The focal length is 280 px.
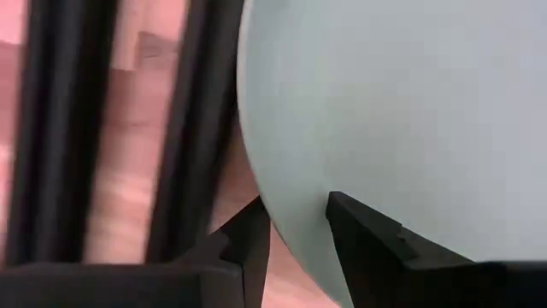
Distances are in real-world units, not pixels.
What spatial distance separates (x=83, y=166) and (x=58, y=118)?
0.021 m

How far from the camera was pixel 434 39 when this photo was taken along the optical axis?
0.107 meters

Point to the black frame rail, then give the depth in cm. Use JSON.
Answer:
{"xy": [192, 128], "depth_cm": 10.8}

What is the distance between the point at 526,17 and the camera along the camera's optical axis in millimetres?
106

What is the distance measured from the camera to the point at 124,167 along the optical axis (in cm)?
11.9

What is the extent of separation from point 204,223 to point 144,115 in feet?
0.170

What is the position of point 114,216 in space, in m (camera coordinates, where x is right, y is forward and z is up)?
(-0.071, 0.121, -0.026)

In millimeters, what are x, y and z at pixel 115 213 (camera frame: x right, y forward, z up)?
(-70, 121, -25)

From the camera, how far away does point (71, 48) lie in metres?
0.103

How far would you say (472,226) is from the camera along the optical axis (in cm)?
11.6

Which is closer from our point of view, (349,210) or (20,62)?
(349,210)

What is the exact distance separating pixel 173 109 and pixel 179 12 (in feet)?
0.130

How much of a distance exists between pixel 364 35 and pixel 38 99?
128 millimetres

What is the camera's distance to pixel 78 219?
0.378ft

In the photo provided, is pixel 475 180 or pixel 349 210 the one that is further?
pixel 475 180

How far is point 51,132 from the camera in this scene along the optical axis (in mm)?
107

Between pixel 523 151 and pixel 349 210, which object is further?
pixel 523 151

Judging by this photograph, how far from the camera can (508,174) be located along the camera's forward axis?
0.114m
